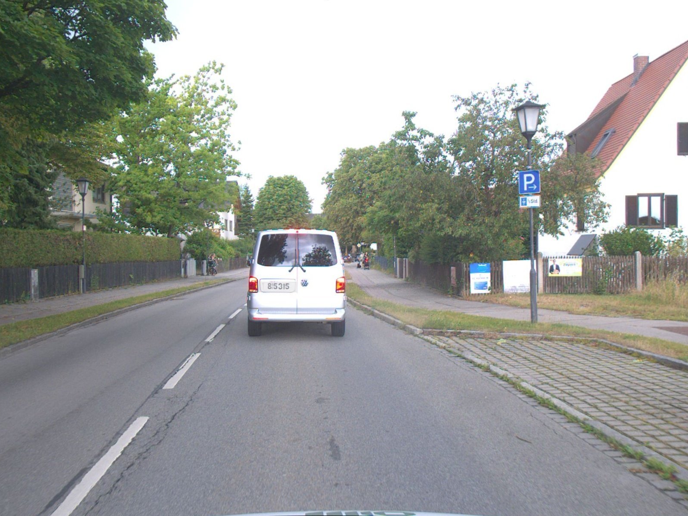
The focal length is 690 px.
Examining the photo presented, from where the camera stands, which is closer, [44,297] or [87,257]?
[44,297]

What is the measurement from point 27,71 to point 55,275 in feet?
48.4

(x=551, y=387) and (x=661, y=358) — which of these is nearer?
(x=551, y=387)

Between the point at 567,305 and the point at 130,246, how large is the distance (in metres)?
21.1

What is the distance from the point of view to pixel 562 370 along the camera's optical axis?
365 inches

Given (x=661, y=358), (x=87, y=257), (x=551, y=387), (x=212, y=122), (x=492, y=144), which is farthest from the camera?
(x=212, y=122)

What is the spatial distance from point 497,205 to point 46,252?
580 inches

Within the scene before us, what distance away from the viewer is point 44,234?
2306 cm

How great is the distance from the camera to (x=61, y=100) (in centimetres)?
1227

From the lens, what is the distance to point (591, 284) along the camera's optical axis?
21.1 metres

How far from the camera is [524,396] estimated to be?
773 cm

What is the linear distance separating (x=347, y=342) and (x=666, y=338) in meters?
5.25

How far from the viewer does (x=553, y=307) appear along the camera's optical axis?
17.5 meters

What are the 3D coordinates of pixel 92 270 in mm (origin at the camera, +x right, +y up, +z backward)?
(-9974, -462, -27262)

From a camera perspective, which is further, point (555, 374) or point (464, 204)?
point (464, 204)

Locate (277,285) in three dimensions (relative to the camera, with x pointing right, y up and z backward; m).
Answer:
(-1.18, -0.46, -12.25)

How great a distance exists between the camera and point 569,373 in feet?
29.7

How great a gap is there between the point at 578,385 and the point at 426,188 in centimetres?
1547

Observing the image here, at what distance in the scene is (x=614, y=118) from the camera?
103ft

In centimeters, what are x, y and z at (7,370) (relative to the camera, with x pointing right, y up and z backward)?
(-495, -158, -1007)

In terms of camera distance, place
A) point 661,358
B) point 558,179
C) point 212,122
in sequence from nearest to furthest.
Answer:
point 661,358 < point 558,179 < point 212,122

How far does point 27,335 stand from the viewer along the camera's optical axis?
44.9ft

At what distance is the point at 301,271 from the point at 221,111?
31.6 metres
